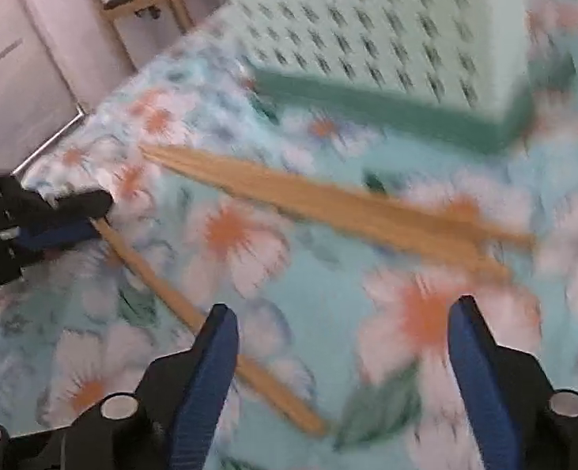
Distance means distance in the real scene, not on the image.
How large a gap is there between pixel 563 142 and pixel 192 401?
203 mm

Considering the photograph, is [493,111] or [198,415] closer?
[198,415]

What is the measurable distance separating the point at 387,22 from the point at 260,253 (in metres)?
0.123

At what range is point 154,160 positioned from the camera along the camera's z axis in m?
0.301

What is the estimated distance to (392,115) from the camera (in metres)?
0.252

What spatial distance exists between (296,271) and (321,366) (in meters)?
0.046

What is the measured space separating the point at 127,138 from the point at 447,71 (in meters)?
0.225

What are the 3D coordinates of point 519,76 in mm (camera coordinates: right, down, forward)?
(113, -77, 212)

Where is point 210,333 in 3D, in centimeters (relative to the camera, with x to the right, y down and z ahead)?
(-1.8, 2.2, 10.8)

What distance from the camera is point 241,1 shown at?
276 mm

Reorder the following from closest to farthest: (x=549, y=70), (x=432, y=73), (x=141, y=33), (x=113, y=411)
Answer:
1. (x=113, y=411)
2. (x=432, y=73)
3. (x=549, y=70)
4. (x=141, y=33)

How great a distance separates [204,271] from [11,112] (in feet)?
5.891

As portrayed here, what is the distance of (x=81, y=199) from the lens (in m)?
0.251

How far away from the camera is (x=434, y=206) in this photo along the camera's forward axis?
0.206m

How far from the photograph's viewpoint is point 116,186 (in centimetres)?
29.9

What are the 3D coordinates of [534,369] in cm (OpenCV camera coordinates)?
(4.7, 2.7, 8.4)

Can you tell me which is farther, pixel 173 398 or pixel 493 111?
pixel 493 111

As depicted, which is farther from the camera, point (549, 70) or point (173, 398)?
point (549, 70)

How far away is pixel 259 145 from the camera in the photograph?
278mm

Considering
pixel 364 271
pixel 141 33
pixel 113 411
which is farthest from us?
pixel 141 33

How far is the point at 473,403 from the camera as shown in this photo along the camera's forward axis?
0.092 m

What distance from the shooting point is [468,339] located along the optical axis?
0.326ft

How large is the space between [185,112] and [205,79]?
0.045m
